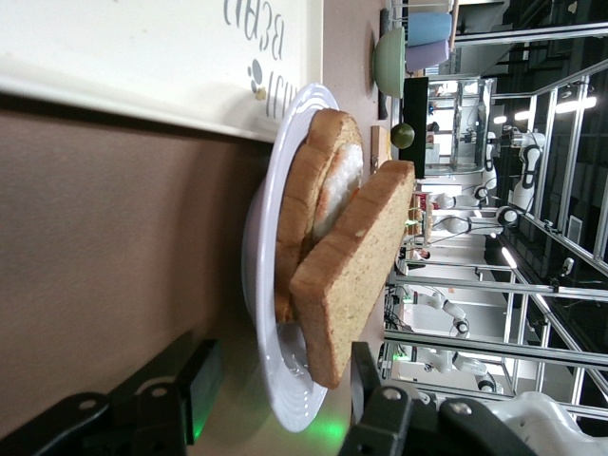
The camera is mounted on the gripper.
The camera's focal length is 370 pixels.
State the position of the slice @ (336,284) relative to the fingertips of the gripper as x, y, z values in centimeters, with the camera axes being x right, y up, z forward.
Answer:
(2.5, 3.6, 2.0)
